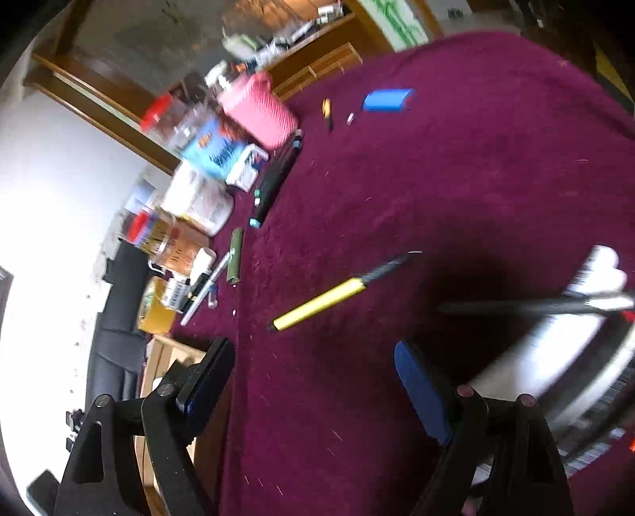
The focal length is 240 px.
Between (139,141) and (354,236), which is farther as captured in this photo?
(139,141)

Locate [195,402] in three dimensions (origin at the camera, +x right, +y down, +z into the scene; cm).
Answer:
(-4.2, 4.6, 7.1)

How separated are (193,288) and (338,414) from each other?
10.95 inches

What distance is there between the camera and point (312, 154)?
30.9cm

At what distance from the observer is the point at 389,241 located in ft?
0.59

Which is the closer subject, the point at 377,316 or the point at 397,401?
the point at 397,401

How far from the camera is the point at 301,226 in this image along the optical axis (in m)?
0.25

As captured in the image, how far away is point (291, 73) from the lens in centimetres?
76.9

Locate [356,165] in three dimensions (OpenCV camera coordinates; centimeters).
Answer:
(4.6, -11.7, 24.3)

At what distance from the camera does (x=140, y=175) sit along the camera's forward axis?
1.34 m

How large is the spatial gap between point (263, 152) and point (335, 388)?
1.241 feet

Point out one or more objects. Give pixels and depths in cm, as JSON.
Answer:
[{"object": "green stick", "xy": [234, 254], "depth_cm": 30.1}, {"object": "black marker", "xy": [278, 179], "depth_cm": 31.6}, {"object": "blue eraser", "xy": [387, 99], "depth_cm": 23.8}]

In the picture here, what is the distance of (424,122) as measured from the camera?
0.679 feet

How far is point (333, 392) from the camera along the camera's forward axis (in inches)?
6.23

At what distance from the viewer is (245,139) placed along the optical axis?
15.40 inches

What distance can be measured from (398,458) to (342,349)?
8.8 cm

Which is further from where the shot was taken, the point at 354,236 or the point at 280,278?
the point at 280,278

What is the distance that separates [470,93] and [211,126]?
1.281 ft
